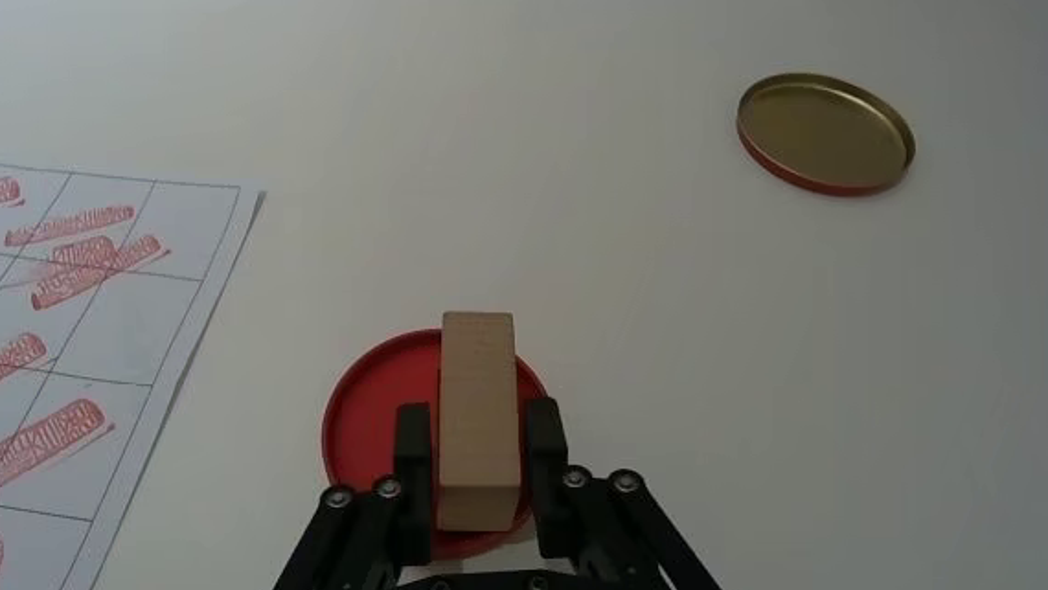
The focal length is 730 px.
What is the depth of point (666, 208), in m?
0.27
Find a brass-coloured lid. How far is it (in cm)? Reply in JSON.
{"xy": [822, 131], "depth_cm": 29.1}
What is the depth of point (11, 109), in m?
0.29
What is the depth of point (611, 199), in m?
0.27
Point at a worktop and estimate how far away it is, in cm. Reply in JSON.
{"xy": [425, 72], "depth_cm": 31.1}
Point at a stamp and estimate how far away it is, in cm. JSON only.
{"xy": [478, 412], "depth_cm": 16.4}
